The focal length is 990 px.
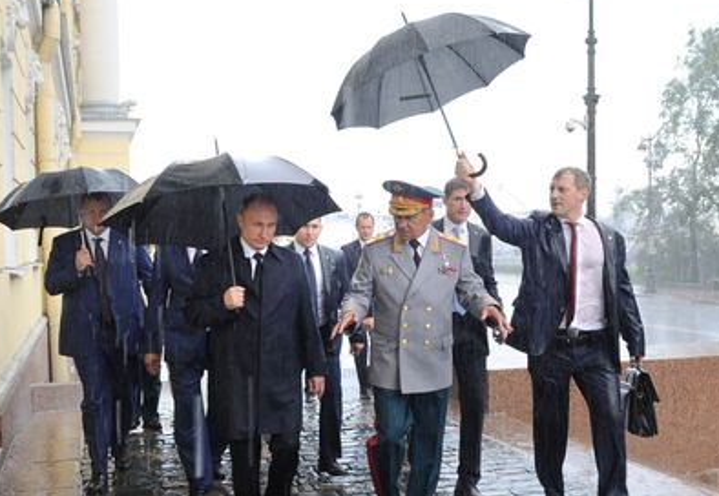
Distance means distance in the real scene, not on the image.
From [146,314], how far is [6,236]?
2961mm

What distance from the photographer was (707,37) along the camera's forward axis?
35149 millimetres

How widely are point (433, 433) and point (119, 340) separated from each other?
2.18 metres

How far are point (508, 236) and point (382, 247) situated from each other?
707 mm

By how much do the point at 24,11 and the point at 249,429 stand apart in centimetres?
731

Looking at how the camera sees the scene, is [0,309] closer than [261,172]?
No

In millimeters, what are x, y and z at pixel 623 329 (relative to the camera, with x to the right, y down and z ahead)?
(1407, 435, 5283)

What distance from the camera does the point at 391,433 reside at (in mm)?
5089

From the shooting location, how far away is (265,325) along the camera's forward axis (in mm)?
4832

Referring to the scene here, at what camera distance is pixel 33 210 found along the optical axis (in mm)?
6183

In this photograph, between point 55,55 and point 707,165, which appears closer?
point 55,55

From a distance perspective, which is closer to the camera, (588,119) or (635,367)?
(635,367)

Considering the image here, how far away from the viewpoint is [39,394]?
348 inches

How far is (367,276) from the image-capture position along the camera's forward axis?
5211 millimetres

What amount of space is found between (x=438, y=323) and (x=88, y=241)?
2430 millimetres

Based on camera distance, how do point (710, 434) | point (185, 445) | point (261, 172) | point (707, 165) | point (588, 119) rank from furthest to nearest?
point (707, 165) → point (588, 119) → point (710, 434) → point (185, 445) → point (261, 172)

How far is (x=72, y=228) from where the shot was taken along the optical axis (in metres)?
6.63

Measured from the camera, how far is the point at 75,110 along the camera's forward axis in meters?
22.8

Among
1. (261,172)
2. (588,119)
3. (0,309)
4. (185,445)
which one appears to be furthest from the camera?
(588,119)

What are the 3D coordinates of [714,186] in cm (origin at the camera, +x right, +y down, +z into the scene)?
(1327, -227, 3731)

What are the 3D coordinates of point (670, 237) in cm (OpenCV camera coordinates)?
(1314, -41, 4201)

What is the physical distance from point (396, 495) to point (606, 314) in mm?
1458

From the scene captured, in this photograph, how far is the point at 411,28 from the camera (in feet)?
17.1
